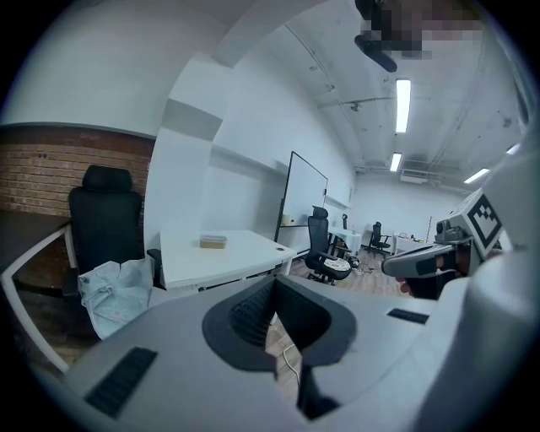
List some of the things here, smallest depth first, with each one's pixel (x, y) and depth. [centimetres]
- small rectangular box: [206, 241], 65.1 cm
- black office chair: [317, 259], 150.3 cm
- whiteboard: [306, 187], 167.0 cm
- black office chair: [376, 245], 339.6 cm

